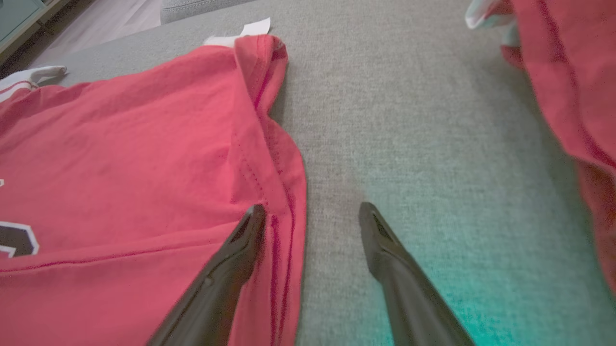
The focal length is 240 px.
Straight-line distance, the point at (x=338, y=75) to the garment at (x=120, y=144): 133mm.
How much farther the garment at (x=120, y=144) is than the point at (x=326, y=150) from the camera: 25mm.
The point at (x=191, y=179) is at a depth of 116mm.
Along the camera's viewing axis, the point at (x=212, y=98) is 139mm out.
